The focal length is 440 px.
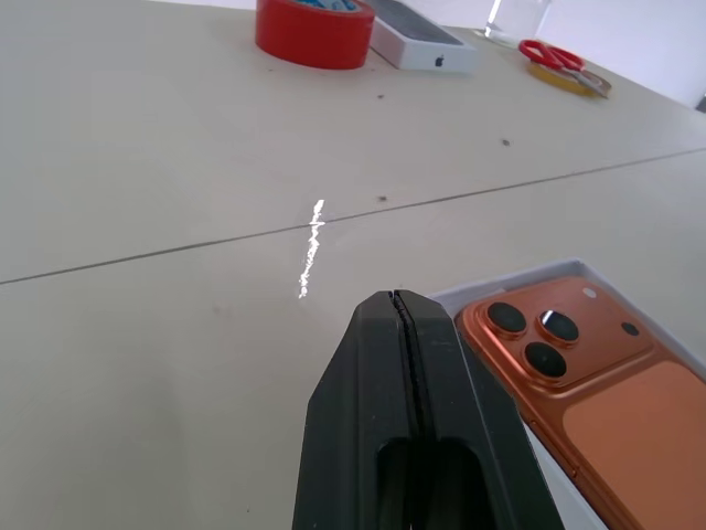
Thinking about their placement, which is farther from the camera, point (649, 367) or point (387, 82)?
point (387, 82)

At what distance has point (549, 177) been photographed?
313mm

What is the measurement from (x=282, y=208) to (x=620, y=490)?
172mm

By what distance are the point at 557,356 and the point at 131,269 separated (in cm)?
15.6

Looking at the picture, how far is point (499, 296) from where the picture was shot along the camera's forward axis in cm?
16.5

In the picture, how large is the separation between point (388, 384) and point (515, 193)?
247 mm

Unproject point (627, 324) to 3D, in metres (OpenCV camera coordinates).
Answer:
(0.107, 0.022, 0.169)

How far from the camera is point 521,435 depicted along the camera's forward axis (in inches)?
2.39

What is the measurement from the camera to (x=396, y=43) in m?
0.425

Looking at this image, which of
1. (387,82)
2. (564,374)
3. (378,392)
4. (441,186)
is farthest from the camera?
(387,82)

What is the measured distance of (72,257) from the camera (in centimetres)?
16.3

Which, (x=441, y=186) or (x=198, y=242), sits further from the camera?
(x=441, y=186)

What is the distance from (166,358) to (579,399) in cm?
13.2

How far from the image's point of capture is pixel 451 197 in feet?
0.854

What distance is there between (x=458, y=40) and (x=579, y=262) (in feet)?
1.112

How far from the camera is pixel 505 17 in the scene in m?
0.611

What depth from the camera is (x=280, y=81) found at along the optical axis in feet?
1.124

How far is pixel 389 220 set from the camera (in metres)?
0.227

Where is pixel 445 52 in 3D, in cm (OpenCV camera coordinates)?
(9.4, -22.0, 44.3)

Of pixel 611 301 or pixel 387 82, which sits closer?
pixel 611 301

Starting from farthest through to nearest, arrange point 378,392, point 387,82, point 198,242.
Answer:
point 387,82 > point 198,242 > point 378,392

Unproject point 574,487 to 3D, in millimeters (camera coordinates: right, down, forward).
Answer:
(62, 62, 121)

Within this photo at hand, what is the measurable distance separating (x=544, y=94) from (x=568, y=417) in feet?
1.480
